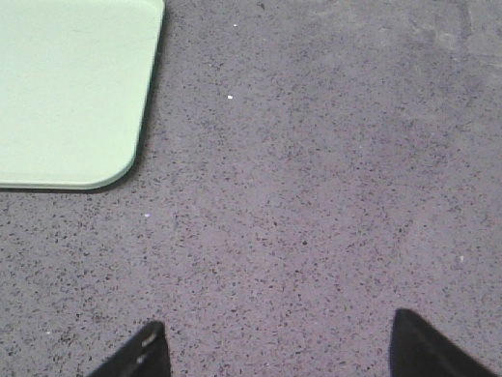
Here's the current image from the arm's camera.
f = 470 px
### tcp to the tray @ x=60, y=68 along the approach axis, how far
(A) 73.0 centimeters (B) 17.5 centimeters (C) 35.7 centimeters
C

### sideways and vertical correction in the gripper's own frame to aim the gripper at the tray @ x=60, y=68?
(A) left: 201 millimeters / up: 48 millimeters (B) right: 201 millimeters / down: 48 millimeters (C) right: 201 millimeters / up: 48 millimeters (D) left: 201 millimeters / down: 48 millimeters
A

